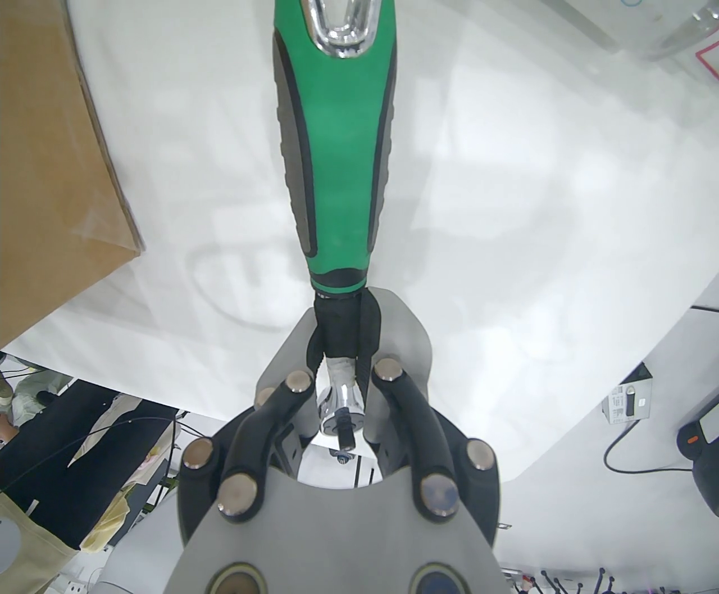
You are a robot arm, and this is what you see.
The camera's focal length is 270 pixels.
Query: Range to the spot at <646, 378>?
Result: 74.3 centimetres
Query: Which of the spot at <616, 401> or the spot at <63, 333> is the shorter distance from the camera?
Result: the spot at <63, 333>
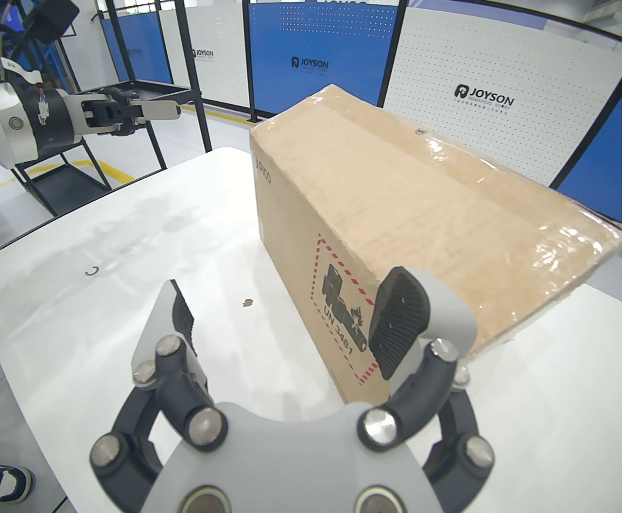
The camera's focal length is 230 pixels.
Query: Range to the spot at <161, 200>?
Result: 46.3 centimetres
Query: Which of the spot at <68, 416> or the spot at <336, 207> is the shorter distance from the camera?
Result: the spot at <336, 207>
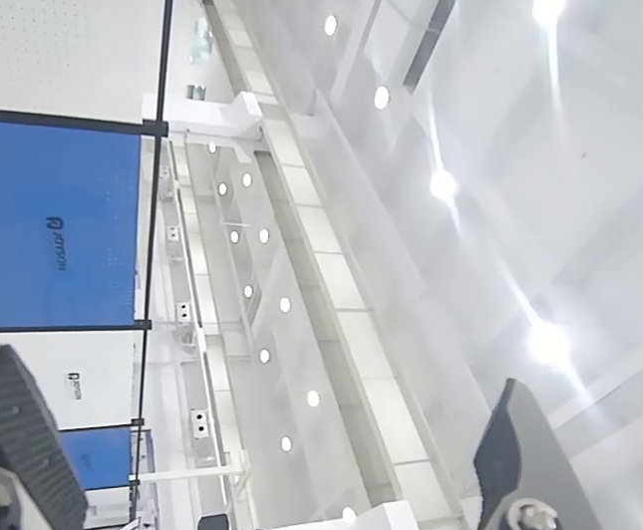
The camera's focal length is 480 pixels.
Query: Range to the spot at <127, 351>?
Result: 339.1 centimetres
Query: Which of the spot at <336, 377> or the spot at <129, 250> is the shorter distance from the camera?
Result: the spot at <129, 250>
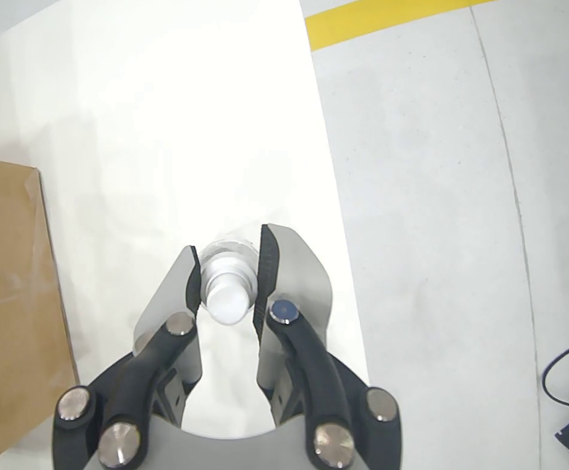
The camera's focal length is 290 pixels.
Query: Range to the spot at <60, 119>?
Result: 24.0 centimetres
